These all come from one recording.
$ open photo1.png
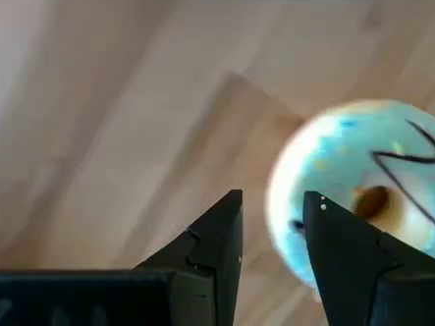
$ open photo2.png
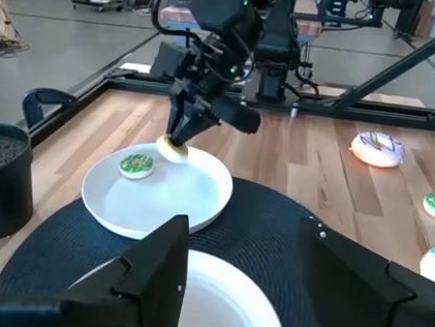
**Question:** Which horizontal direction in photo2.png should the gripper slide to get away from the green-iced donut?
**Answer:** right

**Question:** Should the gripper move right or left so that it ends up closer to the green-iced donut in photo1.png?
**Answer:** right

